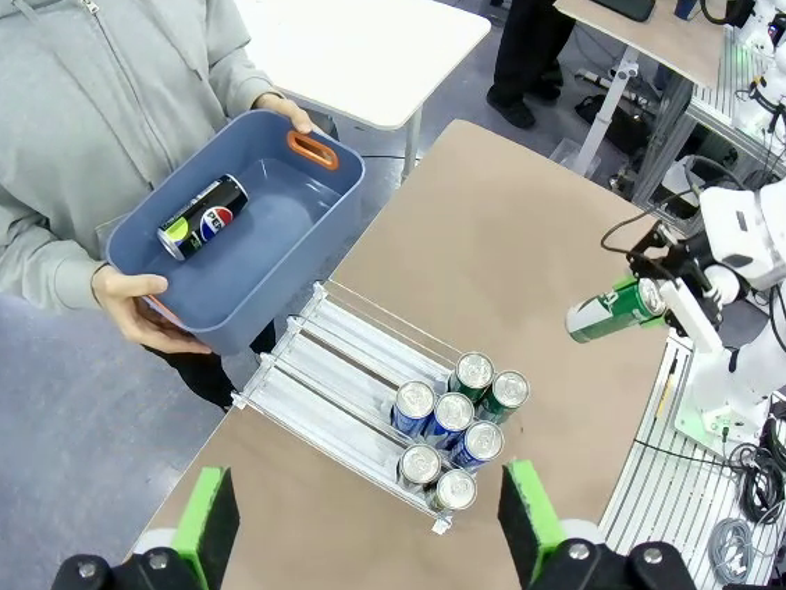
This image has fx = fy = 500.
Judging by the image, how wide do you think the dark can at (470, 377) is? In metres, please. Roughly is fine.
Approx. 0.05 metres.

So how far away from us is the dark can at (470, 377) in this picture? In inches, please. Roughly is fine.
Approx. 26 inches.

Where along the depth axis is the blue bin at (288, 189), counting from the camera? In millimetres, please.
Approx. 674 millimetres.

